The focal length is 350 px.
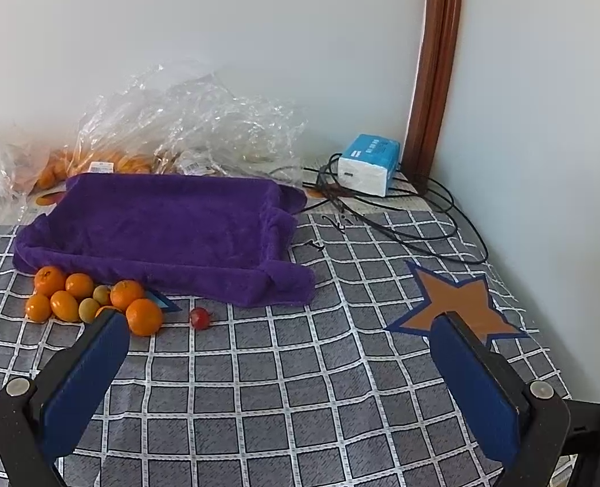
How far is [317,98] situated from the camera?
65.5 centimetres

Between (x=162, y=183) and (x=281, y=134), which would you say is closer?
(x=162, y=183)

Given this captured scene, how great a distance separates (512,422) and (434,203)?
23.90 inches

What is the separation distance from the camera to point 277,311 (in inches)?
15.31

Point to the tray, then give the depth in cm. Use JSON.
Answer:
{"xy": [170, 228], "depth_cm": 47.8}

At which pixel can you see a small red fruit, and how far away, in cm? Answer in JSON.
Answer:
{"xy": [200, 318], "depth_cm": 35.6}

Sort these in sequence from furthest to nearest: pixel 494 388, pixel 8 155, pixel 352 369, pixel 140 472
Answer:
pixel 8 155 > pixel 352 369 > pixel 140 472 > pixel 494 388

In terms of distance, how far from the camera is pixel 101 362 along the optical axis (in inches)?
3.44

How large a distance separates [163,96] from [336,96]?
33.6 cm

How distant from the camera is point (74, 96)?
54.3cm

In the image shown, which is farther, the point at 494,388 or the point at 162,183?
the point at 162,183

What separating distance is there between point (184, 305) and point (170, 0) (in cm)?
51.8

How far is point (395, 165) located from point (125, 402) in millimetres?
567

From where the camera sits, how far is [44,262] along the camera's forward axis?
36.1 centimetres

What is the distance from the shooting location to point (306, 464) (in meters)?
0.26

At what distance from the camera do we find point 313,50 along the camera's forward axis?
593mm

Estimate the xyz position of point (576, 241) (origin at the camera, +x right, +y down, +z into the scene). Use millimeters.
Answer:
(370, 8, 366)

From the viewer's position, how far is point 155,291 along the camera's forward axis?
39.1 cm

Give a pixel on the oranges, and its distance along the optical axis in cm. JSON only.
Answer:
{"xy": [144, 317], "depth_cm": 33.2}

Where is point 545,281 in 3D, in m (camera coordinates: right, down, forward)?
(0.361, 0.065, 0.428)
